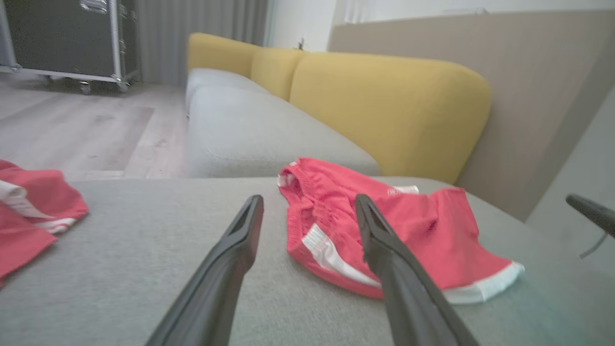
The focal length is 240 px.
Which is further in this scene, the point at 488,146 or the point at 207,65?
the point at 207,65

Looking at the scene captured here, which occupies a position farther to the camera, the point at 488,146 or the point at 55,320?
the point at 488,146

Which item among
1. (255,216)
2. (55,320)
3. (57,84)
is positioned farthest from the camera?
(57,84)

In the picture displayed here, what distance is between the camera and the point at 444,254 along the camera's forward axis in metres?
0.24

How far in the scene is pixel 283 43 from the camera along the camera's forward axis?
2.50 m

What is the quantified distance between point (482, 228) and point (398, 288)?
0.43 meters

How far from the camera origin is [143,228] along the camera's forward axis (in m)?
0.23

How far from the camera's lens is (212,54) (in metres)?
2.29

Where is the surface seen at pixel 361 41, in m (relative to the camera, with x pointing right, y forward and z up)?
(0.323, 1.403, 0.868)

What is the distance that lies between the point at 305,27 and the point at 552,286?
2.34 m

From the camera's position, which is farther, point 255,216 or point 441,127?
point 441,127

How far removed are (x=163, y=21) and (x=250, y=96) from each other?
2518mm

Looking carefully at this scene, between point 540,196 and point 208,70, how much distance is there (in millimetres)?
2446

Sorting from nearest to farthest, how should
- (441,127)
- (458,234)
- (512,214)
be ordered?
(458,234), (441,127), (512,214)

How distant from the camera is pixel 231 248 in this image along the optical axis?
0.08 m

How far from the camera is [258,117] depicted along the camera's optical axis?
810mm

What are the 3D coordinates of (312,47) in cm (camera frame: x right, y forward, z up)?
(3.6, 192.6, 113.1)

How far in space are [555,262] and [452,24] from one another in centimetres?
96.7

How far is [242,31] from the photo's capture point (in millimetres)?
3020

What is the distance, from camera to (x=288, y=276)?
8.30 inches

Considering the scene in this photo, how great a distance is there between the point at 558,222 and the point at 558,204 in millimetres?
65

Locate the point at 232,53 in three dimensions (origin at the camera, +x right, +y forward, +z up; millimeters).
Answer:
(-761, 2341, 1326)

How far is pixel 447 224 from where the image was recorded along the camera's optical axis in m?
0.28
